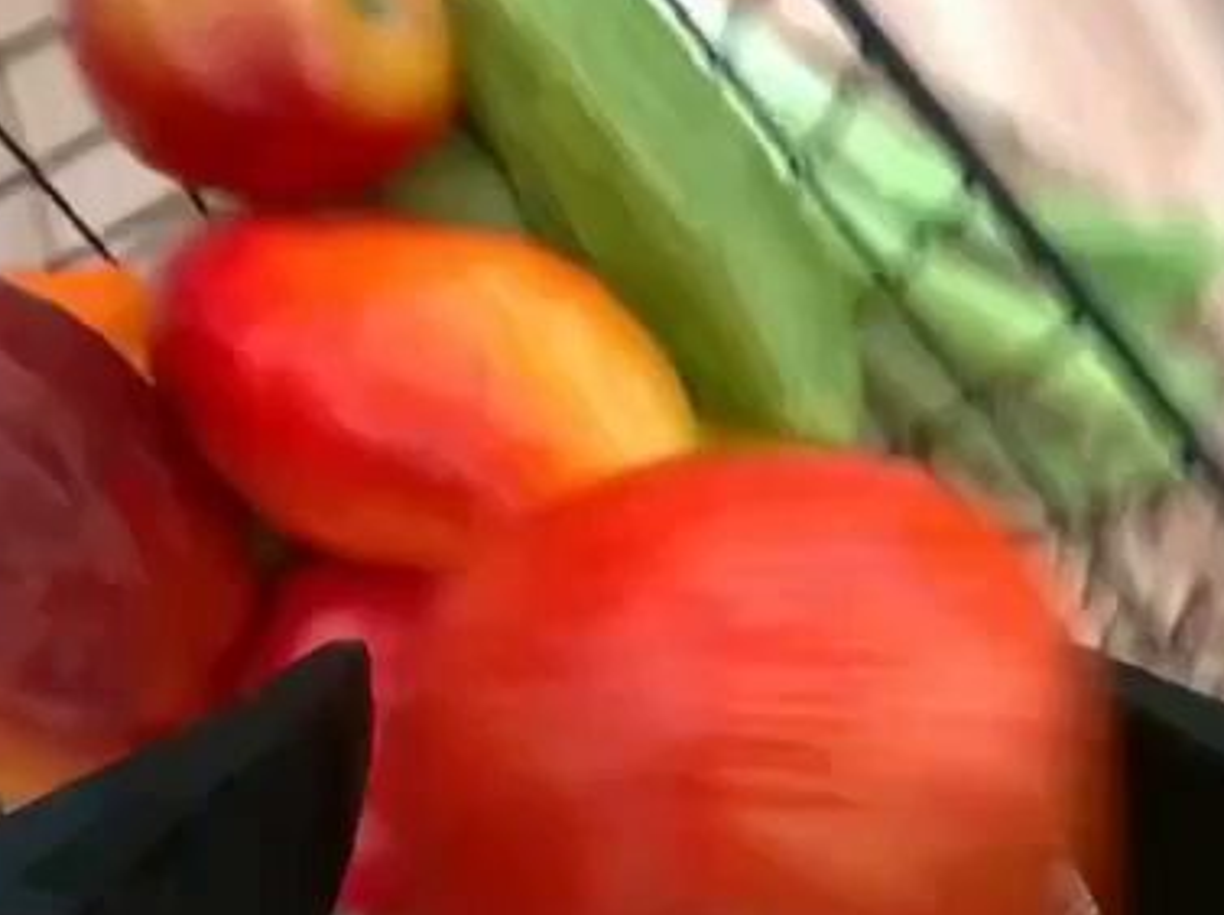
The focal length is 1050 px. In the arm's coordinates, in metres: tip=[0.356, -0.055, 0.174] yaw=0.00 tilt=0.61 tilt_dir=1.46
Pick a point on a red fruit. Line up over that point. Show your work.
Red fruit: at (258, 21)
Where the gripper would land: (717, 678)
Offset right in the picture ≈ -0.064 m
Offset up in the picture ≈ 0.104 m
Picture right, in the arm's axes = (cos(yaw), sin(yaw)) = (cos(0.00), sin(0.00)) = (1.000, 0.000)
Picture up, in the arm's axes = (-sin(yaw), cos(yaw)) = (0.000, 1.000)
Move = offset right · picture right + offset up · picture up = -0.064 · (1.000, 0.000) + 0.104 · (0.000, 1.000) = (-0.064, 0.104) m
Goal = tip + move = (0.356, -0.055) + (-0.064, 0.104) = (0.292, 0.049) m
Distance to move = √((-0.064)² + 0.104²) = 0.122 m
Already lined up (within 0.02 m)? 0.122 ≥ 0.02, so no
